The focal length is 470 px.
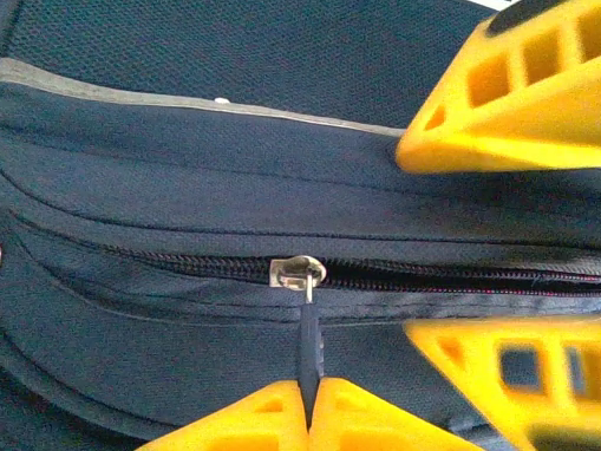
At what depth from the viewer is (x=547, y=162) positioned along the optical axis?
4.80 inches

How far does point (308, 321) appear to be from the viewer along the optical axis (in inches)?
3.99

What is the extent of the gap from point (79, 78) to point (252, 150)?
5.2 cm

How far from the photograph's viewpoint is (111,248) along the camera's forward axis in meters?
0.100

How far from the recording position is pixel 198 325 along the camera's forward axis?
12.4 centimetres

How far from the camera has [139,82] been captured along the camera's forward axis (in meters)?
0.134

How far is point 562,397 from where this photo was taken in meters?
0.081

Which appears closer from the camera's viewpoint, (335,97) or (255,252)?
(255,252)

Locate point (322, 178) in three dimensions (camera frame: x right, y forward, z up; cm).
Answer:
(0.6, 12.7, 1.3)

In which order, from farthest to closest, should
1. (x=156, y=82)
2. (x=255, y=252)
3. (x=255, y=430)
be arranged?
(x=156, y=82)
(x=255, y=252)
(x=255, y=430)

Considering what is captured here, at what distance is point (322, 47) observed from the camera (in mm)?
164

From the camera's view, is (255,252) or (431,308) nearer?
(255,252)

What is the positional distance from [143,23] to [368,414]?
0.428 ft

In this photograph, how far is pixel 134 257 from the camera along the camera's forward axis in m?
0.105

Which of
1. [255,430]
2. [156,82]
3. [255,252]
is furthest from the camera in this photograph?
[156,82]

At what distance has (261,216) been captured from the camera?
0.110m

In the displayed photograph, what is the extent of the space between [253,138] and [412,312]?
0.068 meters

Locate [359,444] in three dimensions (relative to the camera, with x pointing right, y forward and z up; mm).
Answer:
(9, 71, -34)

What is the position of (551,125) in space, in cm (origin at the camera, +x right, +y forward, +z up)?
(5.7, 10.5, 2.3)

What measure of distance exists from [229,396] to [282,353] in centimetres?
1.8

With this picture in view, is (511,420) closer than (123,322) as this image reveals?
Yes

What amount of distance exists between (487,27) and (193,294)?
9.7 centimetres

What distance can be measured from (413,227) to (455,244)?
0.042 ft
